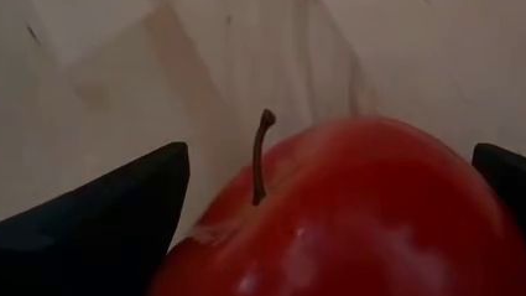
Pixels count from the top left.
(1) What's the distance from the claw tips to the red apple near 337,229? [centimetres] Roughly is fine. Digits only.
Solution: 5
